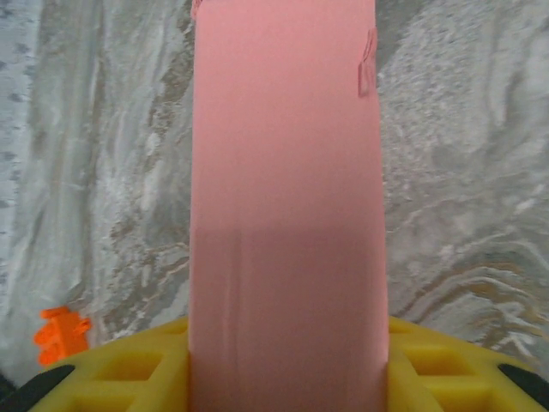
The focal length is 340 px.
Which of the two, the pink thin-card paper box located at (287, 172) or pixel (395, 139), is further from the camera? pixel (395, 139)
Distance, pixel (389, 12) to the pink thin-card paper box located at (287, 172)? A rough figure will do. 14 centimeters
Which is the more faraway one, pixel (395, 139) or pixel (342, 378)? pixel (395, 139)
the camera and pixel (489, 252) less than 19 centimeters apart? yes
